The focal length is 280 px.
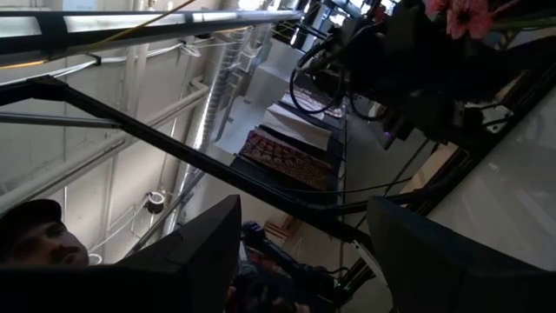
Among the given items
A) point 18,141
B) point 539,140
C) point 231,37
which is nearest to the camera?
point 539,140

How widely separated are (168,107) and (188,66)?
0.711 metres

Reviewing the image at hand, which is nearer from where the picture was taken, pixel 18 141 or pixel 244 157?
pixel 18 141

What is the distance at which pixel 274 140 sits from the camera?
416.4 cm

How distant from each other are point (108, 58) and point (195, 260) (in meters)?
3.265

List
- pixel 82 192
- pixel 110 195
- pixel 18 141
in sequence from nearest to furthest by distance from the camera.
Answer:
pixel 18 141, pixel 82 192, pixel 110 195

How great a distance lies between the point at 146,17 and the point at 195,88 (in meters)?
3.030

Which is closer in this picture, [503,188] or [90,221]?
[503,188]

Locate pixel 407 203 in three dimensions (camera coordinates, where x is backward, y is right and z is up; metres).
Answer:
(-0.697, 0.311, -0.109)

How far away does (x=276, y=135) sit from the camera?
15.371 ft

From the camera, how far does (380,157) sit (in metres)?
3.468

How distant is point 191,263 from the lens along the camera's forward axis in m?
0.061

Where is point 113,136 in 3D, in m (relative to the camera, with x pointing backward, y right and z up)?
(-3.006, -1.788, 0.234)

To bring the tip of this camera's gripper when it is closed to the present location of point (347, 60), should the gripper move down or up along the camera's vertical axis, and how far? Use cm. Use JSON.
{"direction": "up", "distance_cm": 14.0}

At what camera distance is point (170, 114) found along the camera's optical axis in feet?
12.898

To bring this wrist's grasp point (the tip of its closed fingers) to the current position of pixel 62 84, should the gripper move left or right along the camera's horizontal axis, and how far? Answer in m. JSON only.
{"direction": "left", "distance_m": 0.588}

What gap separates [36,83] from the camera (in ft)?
2.290

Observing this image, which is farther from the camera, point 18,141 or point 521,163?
point 18,141

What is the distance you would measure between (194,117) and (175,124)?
59.7cm

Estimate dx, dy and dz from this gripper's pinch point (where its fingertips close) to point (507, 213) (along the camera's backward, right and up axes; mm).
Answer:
(-372, 379, -75)

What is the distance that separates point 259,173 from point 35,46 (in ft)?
9.124

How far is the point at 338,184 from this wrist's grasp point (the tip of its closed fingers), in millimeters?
3748

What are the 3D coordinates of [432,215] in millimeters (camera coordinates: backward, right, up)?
(-683, 367, -136)

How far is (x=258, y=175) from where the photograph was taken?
375.3cm

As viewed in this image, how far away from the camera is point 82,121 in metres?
0.692

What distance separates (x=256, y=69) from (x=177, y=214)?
3216mm

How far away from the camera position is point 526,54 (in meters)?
0.247
